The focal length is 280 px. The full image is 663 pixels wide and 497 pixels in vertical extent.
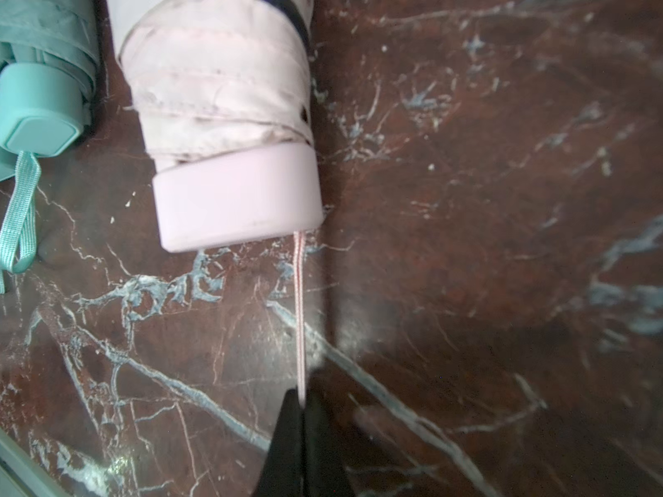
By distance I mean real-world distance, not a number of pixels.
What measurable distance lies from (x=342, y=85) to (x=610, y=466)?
118 millimetres

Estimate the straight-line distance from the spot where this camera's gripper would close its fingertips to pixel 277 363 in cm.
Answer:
1.6

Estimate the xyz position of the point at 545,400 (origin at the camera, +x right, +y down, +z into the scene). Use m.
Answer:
(0.053, 0.036, 0.078)

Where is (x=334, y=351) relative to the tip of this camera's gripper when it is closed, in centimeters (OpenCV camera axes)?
(1.1, -1.7, 0.1)

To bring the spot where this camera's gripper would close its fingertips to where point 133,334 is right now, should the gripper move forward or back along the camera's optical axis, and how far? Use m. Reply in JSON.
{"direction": "forward", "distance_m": 0.037}

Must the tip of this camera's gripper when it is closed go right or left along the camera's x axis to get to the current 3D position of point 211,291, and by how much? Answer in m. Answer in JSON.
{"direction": "left", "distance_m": 0.041}

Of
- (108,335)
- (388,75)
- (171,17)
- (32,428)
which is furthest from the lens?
(32,428)

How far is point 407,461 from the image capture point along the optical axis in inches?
3.51

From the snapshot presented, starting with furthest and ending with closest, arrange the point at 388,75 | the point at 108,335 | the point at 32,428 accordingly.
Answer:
the point at 32,428
the point at 108,335
the point at 388,75

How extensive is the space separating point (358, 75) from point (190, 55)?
51 mm

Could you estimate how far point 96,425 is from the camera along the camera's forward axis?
5.70 inches

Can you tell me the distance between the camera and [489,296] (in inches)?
3.20

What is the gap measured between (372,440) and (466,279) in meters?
0.056

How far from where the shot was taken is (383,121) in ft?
0.294

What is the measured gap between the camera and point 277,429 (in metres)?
0.075

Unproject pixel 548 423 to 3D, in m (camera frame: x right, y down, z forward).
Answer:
(0.054, 0.041, 0.078)

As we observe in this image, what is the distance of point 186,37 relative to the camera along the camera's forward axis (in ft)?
0.227

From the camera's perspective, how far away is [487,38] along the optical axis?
0.080 meters

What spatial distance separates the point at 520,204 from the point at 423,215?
0.023m

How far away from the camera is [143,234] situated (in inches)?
5.06

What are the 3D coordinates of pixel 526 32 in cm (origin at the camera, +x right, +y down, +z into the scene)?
(4.9, -5.2, 7.7)

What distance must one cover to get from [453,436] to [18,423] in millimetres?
283

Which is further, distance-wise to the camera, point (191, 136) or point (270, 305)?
point (270, 305)

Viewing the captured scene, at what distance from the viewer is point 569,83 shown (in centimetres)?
7.5

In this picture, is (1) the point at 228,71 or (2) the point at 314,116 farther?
(2) the point at 314,116

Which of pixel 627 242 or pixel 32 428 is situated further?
pixel 32 428

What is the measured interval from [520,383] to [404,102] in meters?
0.079
